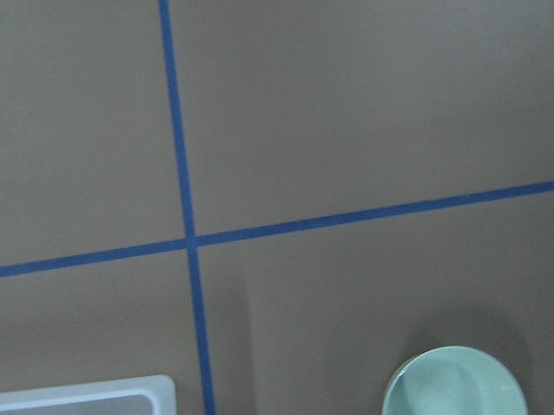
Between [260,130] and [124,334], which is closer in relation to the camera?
[124,334]

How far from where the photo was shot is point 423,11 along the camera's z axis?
484mm

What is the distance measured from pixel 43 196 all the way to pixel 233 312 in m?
0.212

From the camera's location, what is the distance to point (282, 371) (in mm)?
429

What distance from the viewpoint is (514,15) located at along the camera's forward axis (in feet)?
1.591

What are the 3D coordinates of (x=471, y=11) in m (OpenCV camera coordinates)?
(0.196, -0.197, 0.484)

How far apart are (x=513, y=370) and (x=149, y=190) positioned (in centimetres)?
37.7

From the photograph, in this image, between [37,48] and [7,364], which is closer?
[7,364]

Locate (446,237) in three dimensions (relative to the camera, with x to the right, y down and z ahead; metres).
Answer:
(0.160, 0.028, 0.451)

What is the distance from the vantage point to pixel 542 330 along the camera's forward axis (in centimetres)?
44.0

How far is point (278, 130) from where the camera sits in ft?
1.519

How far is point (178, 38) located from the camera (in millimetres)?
474

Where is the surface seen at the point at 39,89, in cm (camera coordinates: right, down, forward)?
(-23.4, -11.6, 46.3)

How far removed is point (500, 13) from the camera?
485 millimetres

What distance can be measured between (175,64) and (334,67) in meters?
0.156

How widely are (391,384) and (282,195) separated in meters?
0.196

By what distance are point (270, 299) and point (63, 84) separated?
292mm

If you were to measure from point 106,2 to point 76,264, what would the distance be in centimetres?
26.4

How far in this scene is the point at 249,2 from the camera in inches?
18.95

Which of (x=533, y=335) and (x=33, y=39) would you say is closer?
(x=533, y=335)

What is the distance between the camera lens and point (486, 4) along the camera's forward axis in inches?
19.13
